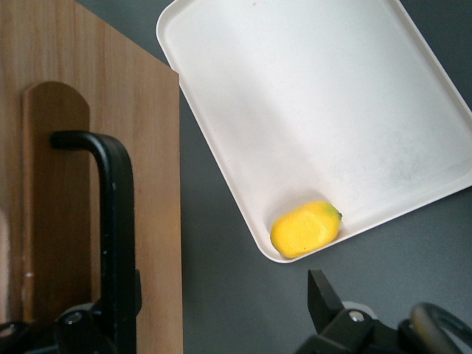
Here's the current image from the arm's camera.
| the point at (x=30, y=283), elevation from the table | 11 inches |
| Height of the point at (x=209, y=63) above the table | 0 inches |
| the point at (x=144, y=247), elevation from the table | 8 inches |
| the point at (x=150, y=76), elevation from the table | 8 inches |
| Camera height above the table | 14 inches |
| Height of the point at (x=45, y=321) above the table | 11 inches |
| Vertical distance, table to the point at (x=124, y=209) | 11 inches |
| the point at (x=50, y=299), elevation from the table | 11 inches |
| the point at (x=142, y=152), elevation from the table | 8 inches |
